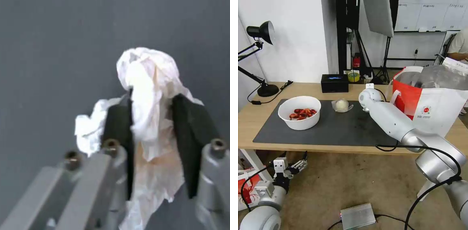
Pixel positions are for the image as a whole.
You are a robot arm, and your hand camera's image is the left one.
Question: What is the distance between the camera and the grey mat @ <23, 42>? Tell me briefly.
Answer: 147 millimeters from the camera.

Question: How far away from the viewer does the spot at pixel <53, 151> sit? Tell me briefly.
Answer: Approximately 131 millimeters.

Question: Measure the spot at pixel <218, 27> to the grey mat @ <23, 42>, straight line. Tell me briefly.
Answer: My estimate is 161 millimeters.

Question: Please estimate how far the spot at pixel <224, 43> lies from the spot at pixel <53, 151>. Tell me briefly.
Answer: Estimated: 152 millimeters.

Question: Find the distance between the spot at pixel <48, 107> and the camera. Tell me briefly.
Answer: The depth is 138 millimeters.

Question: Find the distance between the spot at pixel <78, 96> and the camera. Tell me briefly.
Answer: 140 millimeters or so.

